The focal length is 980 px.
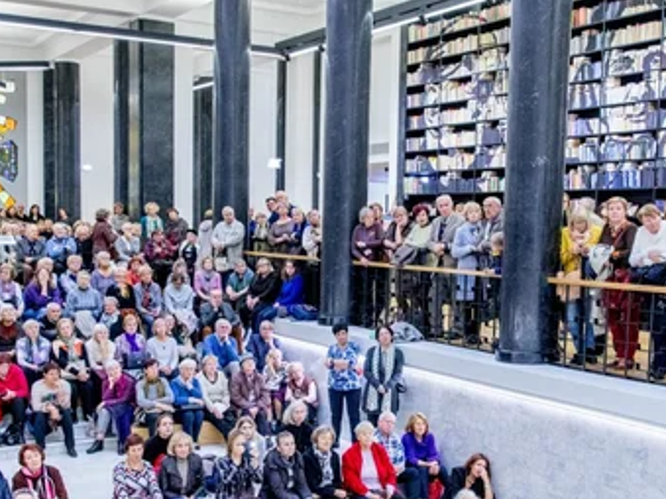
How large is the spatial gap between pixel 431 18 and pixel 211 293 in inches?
208

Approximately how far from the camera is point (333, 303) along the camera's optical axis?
33.8 feet

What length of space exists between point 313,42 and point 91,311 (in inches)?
271

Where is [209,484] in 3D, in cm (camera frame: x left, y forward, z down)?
(93, 728, 177)

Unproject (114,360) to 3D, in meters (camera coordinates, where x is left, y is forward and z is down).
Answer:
(1.90, 8.56, 0.98)

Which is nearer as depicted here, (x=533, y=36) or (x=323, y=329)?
(x=533, y=36)

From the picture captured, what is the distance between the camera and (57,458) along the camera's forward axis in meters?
8.30

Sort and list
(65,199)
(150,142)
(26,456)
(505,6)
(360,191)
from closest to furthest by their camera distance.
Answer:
(26,456), (360,191), (505,6), (150,142), (65,199)

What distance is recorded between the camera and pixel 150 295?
10305mm

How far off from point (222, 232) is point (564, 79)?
5.01 metres

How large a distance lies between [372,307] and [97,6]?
23.8 ft

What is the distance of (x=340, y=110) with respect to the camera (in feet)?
33.3

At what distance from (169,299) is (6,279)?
5.47 ft

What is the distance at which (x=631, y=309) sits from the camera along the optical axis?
7.05 metres

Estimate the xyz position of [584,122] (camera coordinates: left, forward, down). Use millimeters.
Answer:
(-2752, 10722, -1377)

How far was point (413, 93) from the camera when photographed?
13780mm

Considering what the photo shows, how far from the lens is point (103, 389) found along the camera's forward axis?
878 centimetres

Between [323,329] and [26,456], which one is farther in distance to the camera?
[323,329]

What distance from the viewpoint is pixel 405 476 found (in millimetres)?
7802

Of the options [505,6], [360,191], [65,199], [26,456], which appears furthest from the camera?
[65,199]

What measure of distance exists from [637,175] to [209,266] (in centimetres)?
466

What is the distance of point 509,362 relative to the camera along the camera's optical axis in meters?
7.77

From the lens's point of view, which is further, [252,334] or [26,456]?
[252,334]
